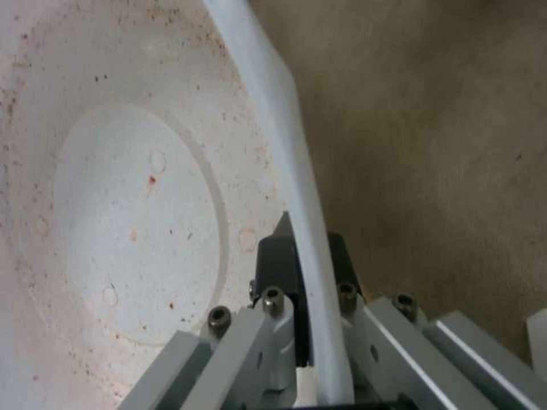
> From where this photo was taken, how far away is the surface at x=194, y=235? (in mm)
Close to 154 millimetres.
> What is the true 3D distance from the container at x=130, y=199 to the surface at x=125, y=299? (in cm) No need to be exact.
About 5 centimetres.
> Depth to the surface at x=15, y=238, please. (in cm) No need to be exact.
It's roughly 16 centimetres from the lens.
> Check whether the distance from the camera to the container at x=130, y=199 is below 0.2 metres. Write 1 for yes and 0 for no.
1
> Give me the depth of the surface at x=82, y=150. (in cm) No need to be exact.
Estimated at 16 centimetres.
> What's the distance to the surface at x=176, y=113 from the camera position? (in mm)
Around 147 millimetres.
